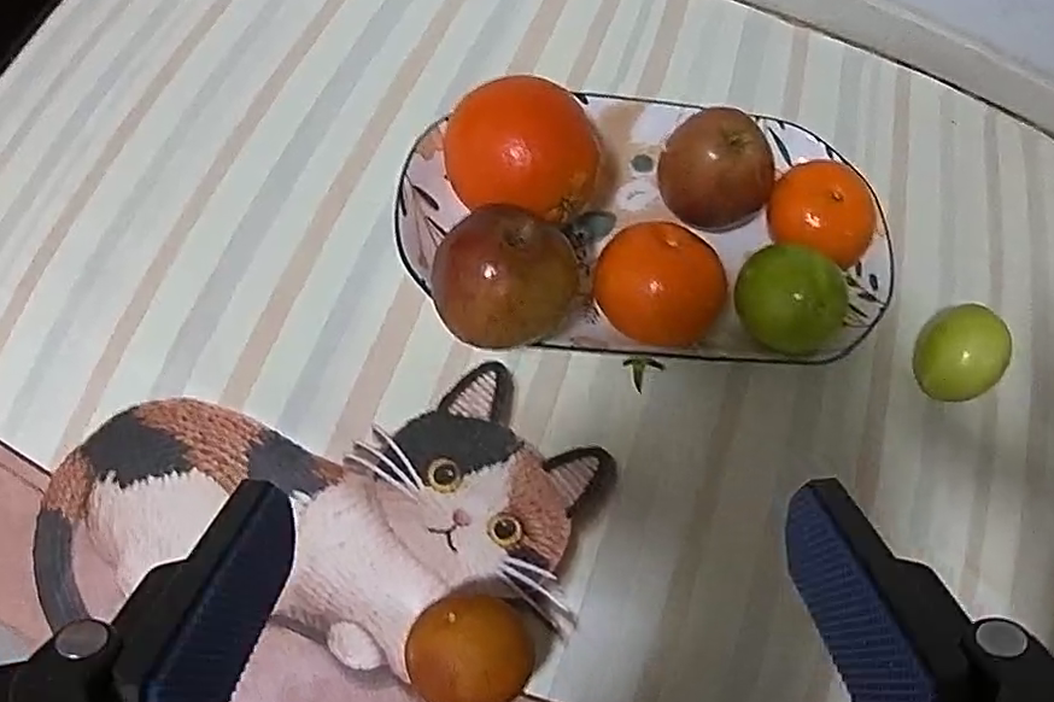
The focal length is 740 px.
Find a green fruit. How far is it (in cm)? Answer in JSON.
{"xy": [789, 299], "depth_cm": 33.6}
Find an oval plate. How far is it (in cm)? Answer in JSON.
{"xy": [874, 299], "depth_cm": 37.8}
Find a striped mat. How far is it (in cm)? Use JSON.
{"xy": [194, 141], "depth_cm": 41.4}
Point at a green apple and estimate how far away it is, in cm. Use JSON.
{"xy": [962, 352], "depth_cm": 34.9}
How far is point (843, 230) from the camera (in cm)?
36.4
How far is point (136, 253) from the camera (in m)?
0.379
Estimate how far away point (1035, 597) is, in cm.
33.0
